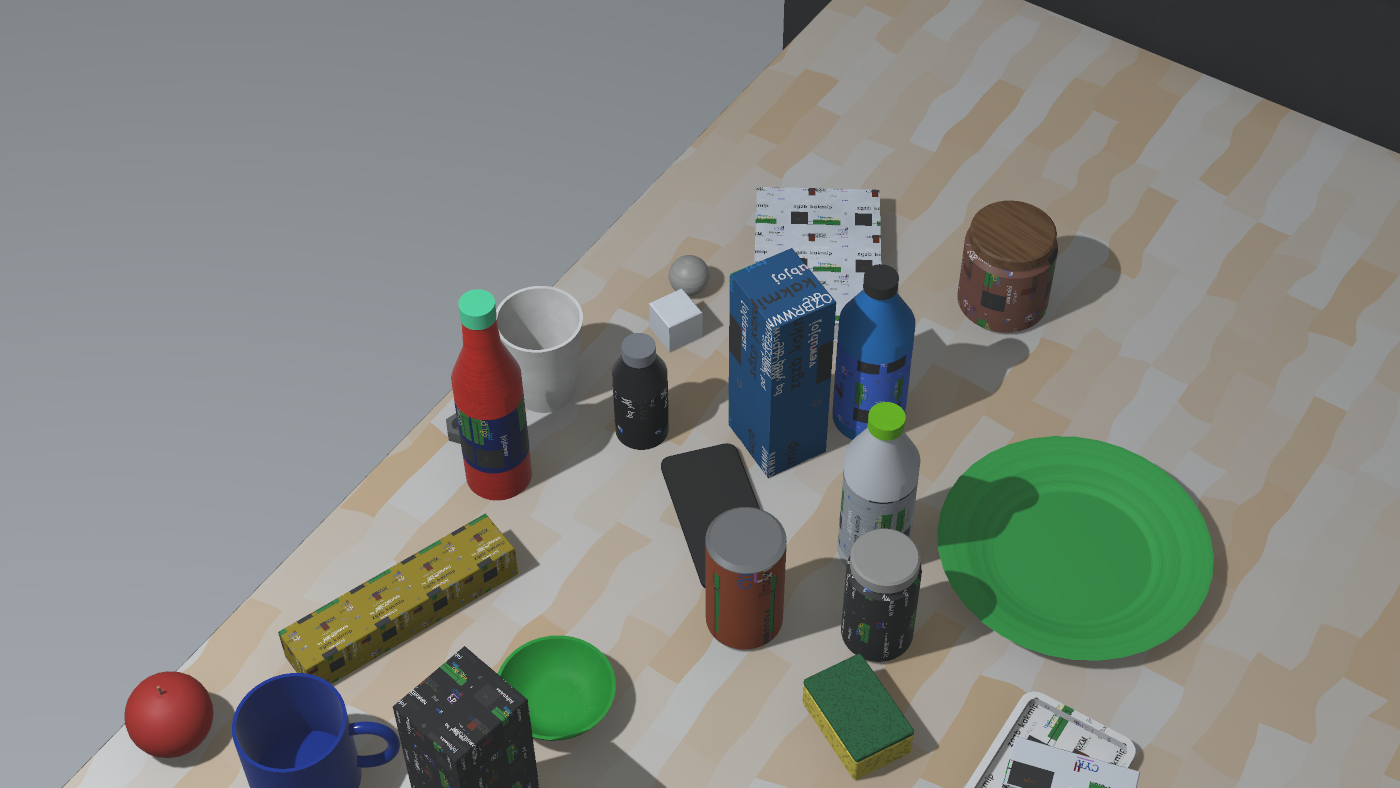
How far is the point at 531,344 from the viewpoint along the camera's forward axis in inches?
75.35

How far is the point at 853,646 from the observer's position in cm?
172.3

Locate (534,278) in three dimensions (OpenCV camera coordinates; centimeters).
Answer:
(-25.3, -17.6, 313.8)

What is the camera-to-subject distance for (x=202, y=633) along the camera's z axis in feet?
8.961

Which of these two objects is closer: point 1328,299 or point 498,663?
point 498,663

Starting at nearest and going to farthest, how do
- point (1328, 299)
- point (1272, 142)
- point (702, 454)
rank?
point (702, 454) < point (1328, 299) < point (1272, 142)

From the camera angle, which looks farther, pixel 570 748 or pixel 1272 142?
pixel 1272 142

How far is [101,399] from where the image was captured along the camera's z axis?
2.989m

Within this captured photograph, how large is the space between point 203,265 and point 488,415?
60.67 inches

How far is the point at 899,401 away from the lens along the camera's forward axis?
6.067 ft

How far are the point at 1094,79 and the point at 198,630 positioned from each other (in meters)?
1.379

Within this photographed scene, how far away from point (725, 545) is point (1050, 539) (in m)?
0.323

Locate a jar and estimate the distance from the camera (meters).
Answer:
(881,595), 1.654 meters

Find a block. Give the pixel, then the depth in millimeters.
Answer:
[675, 320], 1929 millimeters

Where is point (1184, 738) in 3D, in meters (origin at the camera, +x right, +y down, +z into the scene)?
(0.397, 0.282, 1.684)

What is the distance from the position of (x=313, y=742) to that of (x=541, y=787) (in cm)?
19.2

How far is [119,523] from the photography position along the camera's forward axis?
9.340ft

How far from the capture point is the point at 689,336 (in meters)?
1.951

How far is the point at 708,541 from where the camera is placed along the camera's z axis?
5.461 feet
